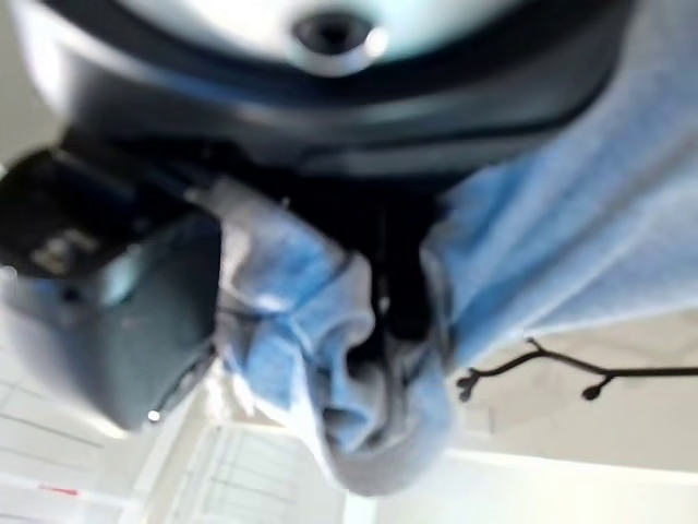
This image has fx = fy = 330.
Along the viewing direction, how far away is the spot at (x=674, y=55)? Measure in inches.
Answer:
The camera is 2.2 inches from the spot at (x=674, y=55).
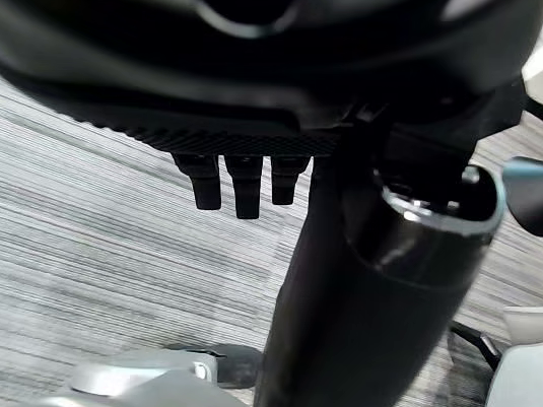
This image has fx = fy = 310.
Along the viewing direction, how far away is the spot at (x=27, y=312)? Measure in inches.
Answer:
The camera is 20.4 inches from the spot at (x=27, y=312).
